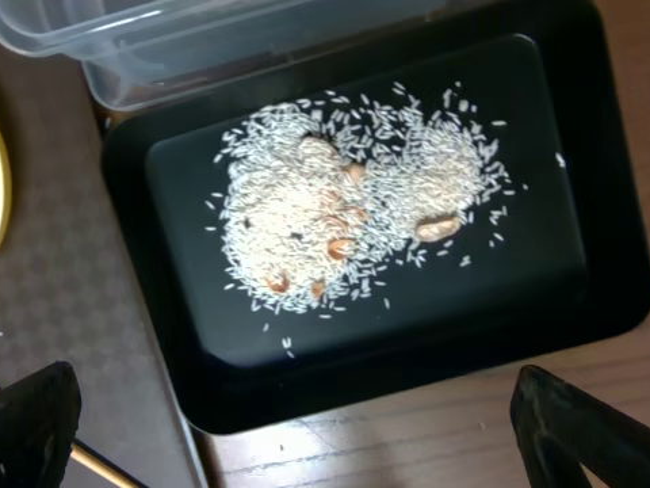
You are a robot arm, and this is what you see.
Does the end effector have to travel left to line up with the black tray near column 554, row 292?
no
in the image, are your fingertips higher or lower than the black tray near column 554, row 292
lower
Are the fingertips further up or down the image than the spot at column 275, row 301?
down
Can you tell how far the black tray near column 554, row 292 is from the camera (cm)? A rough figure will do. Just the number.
27
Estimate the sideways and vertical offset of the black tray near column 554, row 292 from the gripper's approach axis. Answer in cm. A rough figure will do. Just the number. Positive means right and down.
(17, 7)
